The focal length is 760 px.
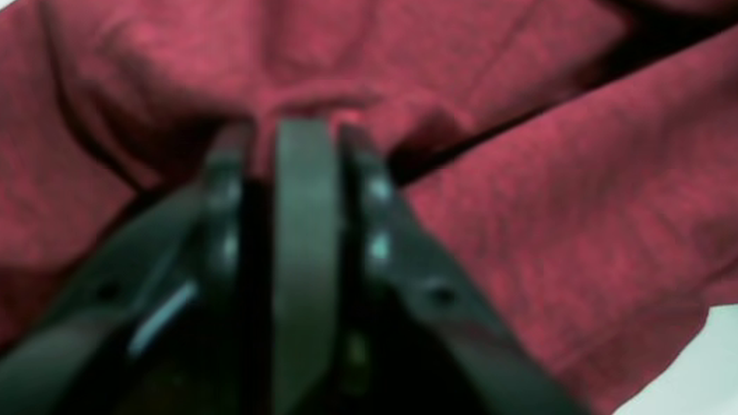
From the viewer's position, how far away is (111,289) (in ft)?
0.288

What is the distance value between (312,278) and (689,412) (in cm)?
12.6

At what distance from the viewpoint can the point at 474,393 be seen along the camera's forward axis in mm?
73

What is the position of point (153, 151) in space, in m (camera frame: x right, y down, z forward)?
(-0.044, -0.011, 0.152)

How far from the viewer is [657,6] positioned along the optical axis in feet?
0.661

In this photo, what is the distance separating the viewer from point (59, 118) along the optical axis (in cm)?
16.4

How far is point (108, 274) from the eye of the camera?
9.0 cm

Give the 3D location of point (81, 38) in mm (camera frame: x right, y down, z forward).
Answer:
(-58, -34, 149)

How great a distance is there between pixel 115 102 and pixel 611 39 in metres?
0.124

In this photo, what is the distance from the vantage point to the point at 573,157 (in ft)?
0.528

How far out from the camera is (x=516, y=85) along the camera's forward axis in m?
0.189

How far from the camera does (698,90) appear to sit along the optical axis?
0.173m

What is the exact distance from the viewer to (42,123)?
6.42 inches

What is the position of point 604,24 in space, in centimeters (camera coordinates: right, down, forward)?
(5.8, -4.6, 20.0)
